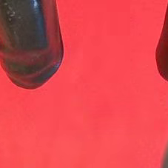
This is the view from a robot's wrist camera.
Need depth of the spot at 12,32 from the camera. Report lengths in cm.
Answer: 7 cm.
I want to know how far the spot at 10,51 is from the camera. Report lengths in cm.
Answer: 7 cm.
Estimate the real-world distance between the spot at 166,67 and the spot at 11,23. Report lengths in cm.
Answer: 6 cm.
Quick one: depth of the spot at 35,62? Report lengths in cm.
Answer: 8 cm.
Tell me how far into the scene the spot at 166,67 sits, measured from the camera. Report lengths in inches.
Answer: 4 in.
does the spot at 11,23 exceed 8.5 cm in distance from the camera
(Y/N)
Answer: N.
